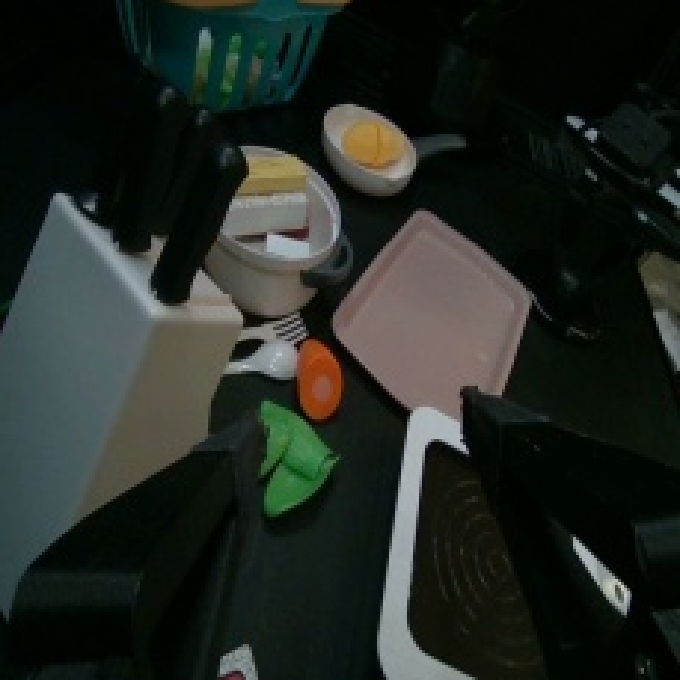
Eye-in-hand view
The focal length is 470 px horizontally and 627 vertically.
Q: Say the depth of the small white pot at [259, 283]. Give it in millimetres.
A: 400 mm, roughly.
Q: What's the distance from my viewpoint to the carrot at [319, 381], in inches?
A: 14.9 in, roughly.
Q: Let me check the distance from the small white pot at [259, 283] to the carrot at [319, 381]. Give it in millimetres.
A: Around 83 mm, point to point.
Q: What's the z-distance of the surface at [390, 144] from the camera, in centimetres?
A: 58.4 cm, roughly.
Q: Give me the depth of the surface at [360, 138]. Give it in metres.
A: I'd estimate 0.579 m.
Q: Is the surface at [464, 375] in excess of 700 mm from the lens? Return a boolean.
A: False
